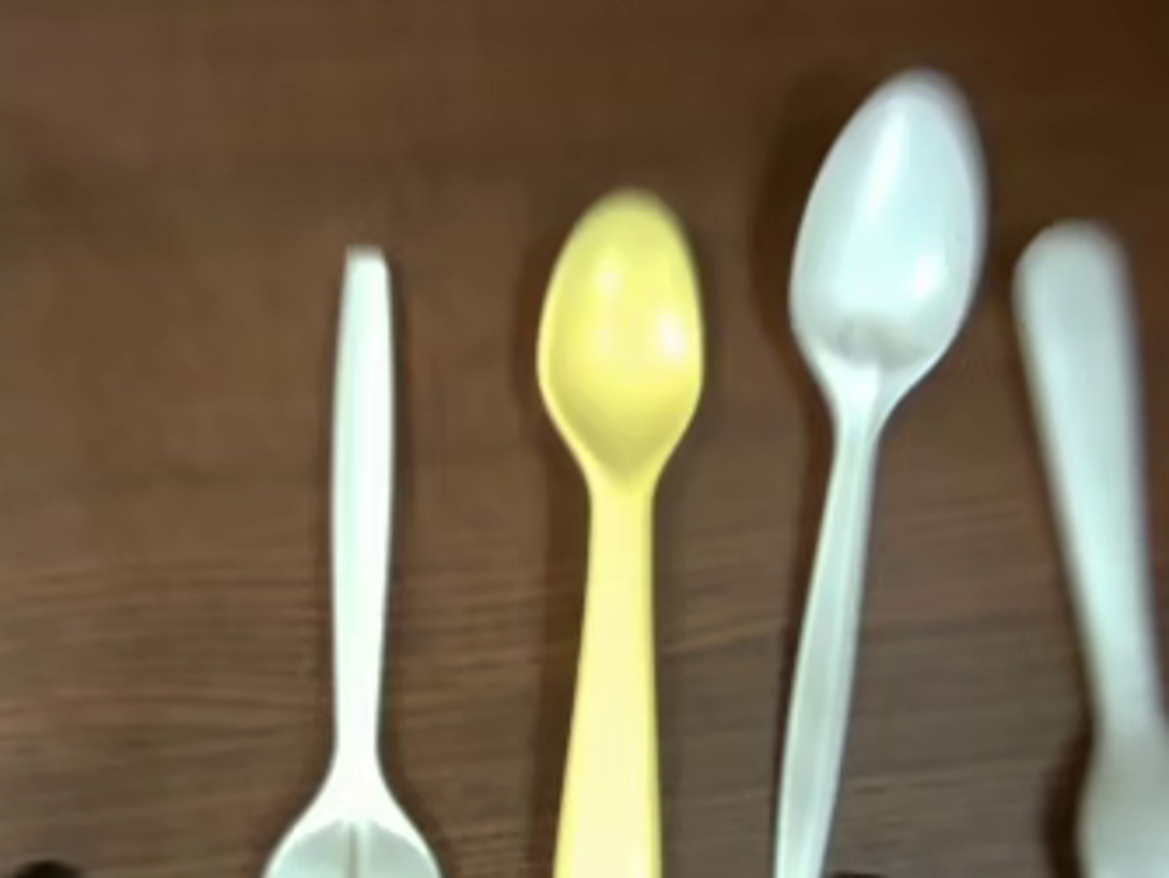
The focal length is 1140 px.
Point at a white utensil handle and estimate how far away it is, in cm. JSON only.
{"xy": [1079, 341], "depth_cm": 24.0}
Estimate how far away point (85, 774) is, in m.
0.221
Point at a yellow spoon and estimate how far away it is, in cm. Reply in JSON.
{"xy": [621, 320], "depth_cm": 22.4}
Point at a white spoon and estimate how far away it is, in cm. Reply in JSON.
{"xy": [1156, 823], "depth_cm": 22.8}
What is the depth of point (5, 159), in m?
0.227
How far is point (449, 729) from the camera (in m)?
0.228
